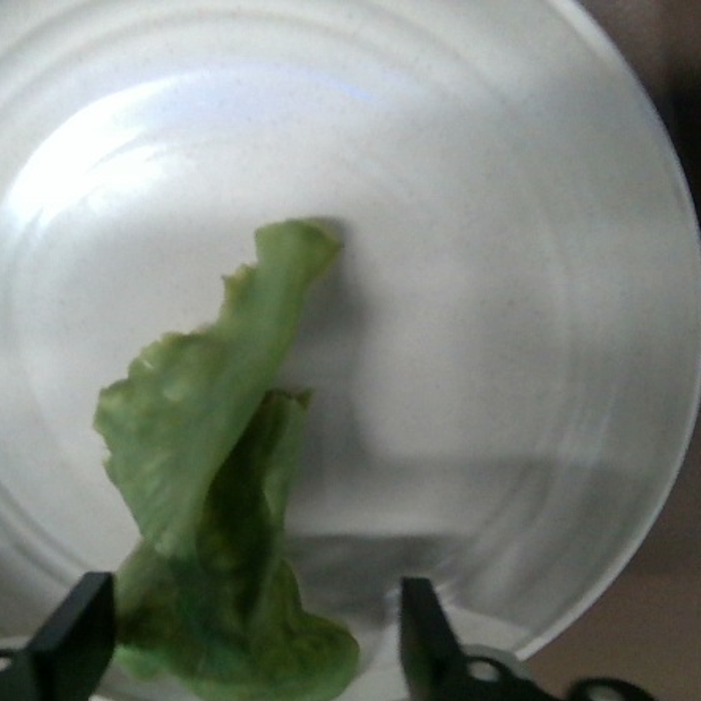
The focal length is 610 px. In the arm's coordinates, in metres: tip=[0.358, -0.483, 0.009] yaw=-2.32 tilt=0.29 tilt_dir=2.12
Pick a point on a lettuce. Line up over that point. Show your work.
Lettuce: at (213, 523)
Spot straight below the gripper: (257, 617)
Gap right in the picture: about -0.003 m
Gap up in the picture: about 0.046 m
Picture right, in the arm's axes = (cos(yaw), sin(yaw)) = (cos(-2.32), sin(-2.32)) = (-0.681, -0.732)
Picture up, in the arm's axes = (-sin(yaw), cos(yaw)) = (0.732, -0.681)
Move = gap right * picture right + gap up * picture up = -0.003 * (-0.681, -0.732) + 0.046 * (0.732, -0.681) = (0.036, -0.029) m
Goal = tip + move = (0.358, -0.483) + (0.036, -0.029) = (0.394, -0.512) m
Length of the move = sqrt(0.036^2 + (-0.029)^2) = 0.046 m
Lined up already (within 0.02 m)? 0.046 >= 0.02, so no
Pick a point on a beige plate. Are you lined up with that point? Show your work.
Beige plate: at (496, 237)
Spot straight below the gripper: (257, 617)
Gap right in the picture: about 0.056 m
Gap up in the picture: about 0.098 m
Picture right, in the arm's axes = (cos(yaw), sin(yaw)) = (cos(-2.32), sin(-2.32)) = (-0.681, -0.732)
Picture up, in the arm's axes = (-sin(yaw), cos(yaw)) = (0.732, -0.681)
Move = gap right * picture right + gap up * picture up = 0.056 * (-0.681, -0.732) + 0.098 * (0.732, -0.681) = (0.034, -0.108) m
Goal = tip + move = (0.358, -0.483) + (0.034, -0.108) = (0.392, -0.591) m
Length of the move = sqrt(0.034^2 + (-0.108)^2) = 0.113 m
Lined up (within 0.02 m)? 0.113 >= 0.02, so no
